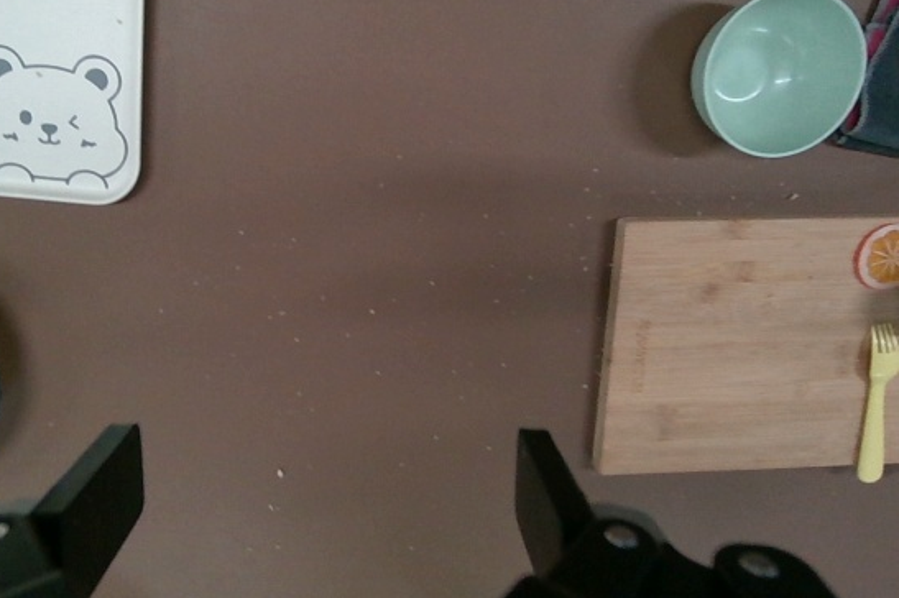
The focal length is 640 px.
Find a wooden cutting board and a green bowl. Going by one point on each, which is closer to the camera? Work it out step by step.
Wooden cutting board: pixel (737, 354), depth: about 54.6 cm
Green bowl: pixel (779, 66), depth: about 48.2 cm
Comparison: 48.2 < 54.6
Closer to the camera: green bowl
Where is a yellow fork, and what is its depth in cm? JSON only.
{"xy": [871, 439], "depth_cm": 56.8}
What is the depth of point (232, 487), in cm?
56.8
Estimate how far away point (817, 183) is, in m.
0.528
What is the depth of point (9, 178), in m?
0.487
